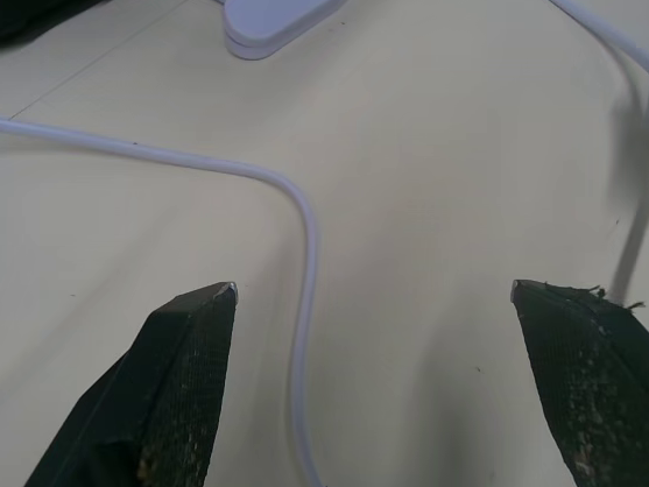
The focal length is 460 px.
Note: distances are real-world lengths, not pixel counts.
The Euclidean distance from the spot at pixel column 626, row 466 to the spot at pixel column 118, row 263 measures 14.3 cm.
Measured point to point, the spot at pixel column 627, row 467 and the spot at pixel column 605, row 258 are 12.5 cm apart.
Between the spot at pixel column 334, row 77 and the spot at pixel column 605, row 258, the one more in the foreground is the spot at pixel column 605, row 258.
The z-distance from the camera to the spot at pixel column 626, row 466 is 6.2 cm.
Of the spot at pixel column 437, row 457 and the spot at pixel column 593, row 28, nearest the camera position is the spot at pixel column 437, row 457.
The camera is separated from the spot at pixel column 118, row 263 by 15.1 cm.
